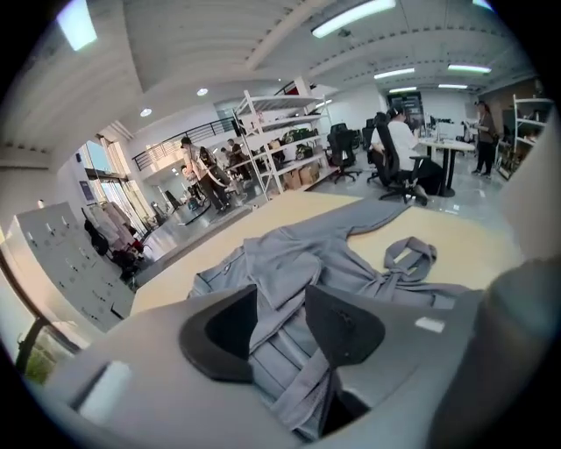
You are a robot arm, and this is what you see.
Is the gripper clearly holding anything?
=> No, nothing is clearly gripped, though grey fabric lies between and beneath the jaws.
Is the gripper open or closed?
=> It is open.
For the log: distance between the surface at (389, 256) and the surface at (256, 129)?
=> The surface at (389, 256) and the surface at (256, 129) sit about 2323 millimeters from each other.
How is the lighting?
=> The room is brightly lit by ceiling lights and daylight from windows on the left.
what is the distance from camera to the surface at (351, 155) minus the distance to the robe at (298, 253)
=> Depth-wise, the surface at (351, 155) exceeds the robe at (298, 253) by 1946 millimeters.
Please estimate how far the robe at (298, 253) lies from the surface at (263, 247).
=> The 3D distance between the robe at (298, 253) and the surface at (263, 247) comes to 122 millimeters.
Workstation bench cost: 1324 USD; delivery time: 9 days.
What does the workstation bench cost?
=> The workstation bench costs 1324 USD.
